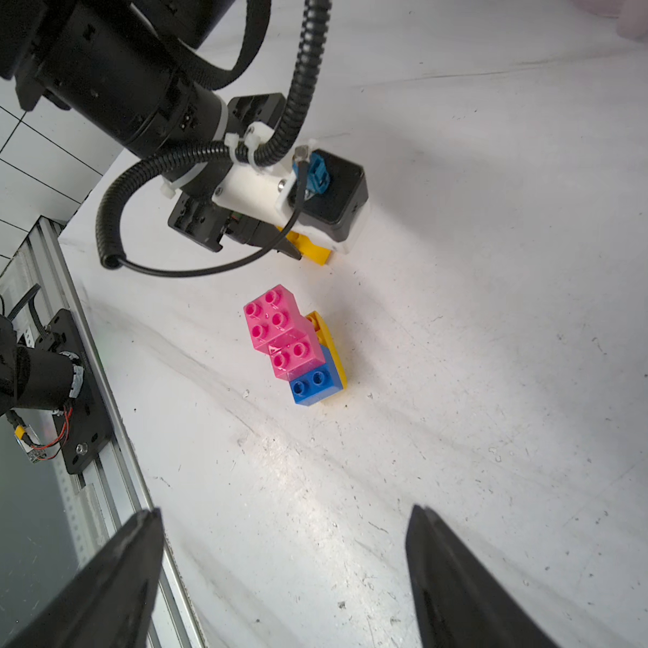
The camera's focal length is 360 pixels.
Question: how far from the yellow brick at pixel [336, 360] are the gripper tips right now
Report lengths in m. Roughly is fine.
Answer: about 0.19 metres

